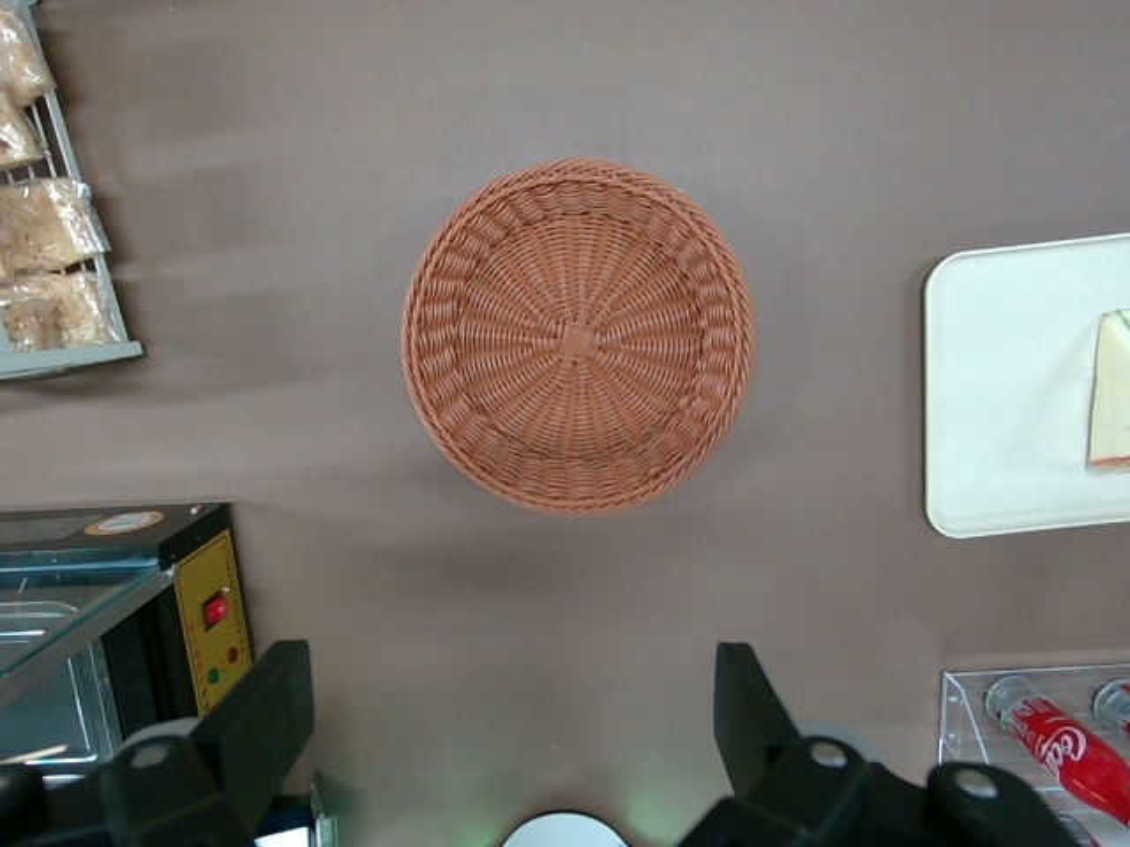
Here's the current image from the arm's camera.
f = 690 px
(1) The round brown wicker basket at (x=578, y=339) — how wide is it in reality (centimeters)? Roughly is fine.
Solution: I'd estimate 29 cm.
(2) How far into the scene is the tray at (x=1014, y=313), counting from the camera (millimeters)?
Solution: Approximately 610 mm.
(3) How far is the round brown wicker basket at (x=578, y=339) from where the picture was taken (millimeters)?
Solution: The camera is 610 mm from the round brown wicker basket at (x=578, y=339).
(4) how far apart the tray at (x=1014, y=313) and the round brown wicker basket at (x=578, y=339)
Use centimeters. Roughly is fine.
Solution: It's about 39 cm.
